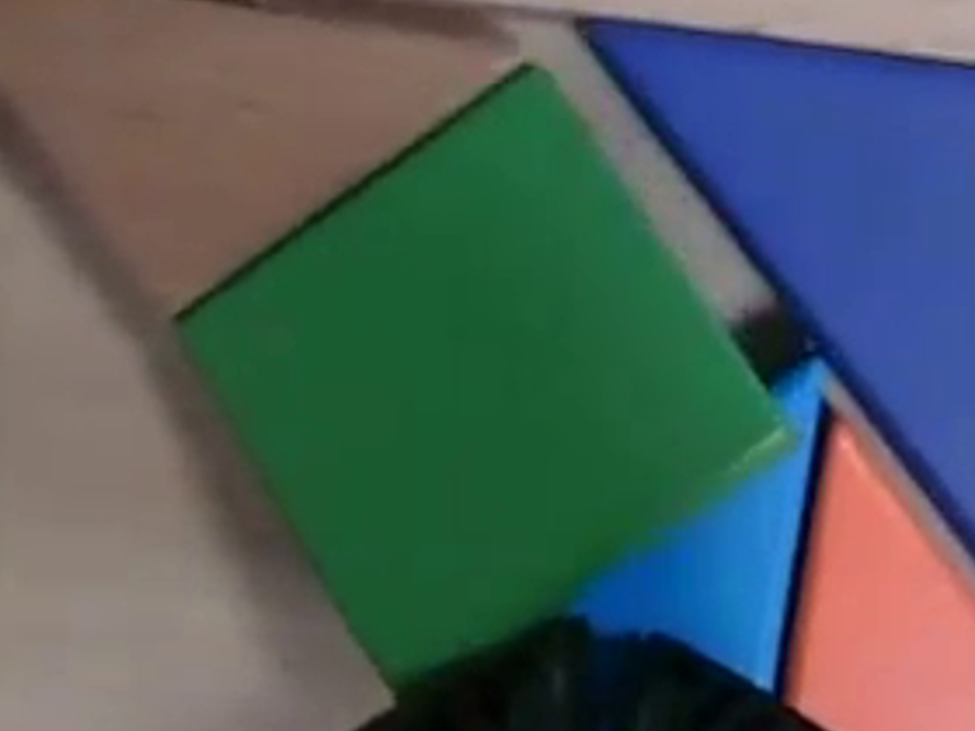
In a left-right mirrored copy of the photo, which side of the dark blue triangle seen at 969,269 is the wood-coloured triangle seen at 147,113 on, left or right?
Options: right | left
right
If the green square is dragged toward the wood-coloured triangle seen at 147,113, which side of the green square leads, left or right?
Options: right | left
left
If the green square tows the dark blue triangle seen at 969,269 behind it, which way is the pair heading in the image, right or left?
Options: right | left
left
